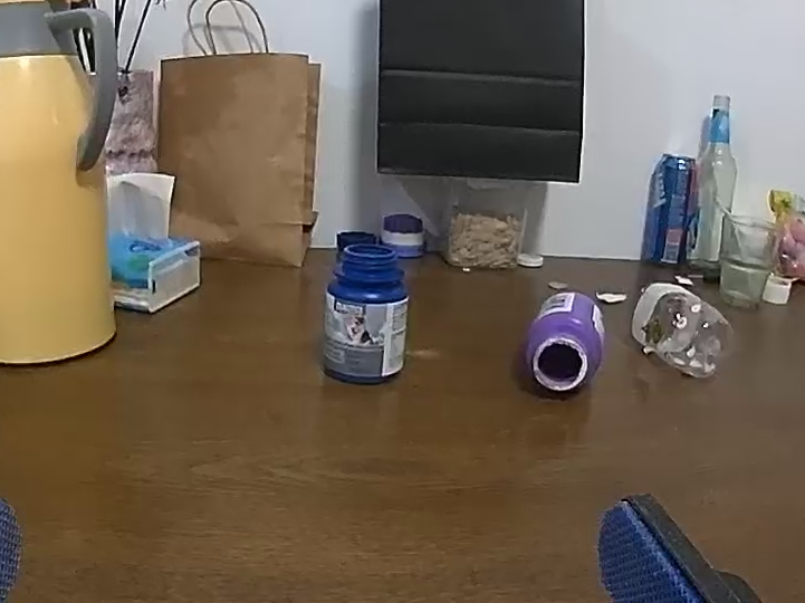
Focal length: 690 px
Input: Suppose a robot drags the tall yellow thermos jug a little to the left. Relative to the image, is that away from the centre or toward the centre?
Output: away from the centre
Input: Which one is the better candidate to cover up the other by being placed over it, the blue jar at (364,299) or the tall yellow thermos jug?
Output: the tall yellow thermos jug
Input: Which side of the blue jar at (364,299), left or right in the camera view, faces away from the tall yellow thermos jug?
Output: right
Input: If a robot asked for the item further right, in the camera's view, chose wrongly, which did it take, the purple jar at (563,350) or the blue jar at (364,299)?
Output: the blue jar
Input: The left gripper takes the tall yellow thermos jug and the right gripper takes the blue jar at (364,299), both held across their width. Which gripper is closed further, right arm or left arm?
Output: right arm
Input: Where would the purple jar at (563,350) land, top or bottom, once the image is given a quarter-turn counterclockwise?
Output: top
